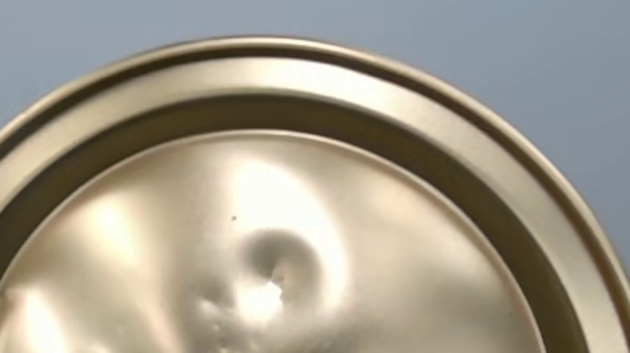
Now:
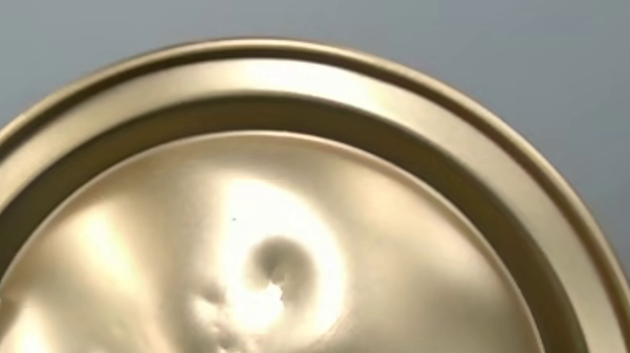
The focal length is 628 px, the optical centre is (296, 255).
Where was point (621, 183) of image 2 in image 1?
out of view
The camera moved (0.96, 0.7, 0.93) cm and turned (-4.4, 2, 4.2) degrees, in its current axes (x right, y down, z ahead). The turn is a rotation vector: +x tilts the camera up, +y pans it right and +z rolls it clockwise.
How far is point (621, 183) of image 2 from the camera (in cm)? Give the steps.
In image 1: out of view, so can't triangulate
Estimated depth ≈ 41.8 cm
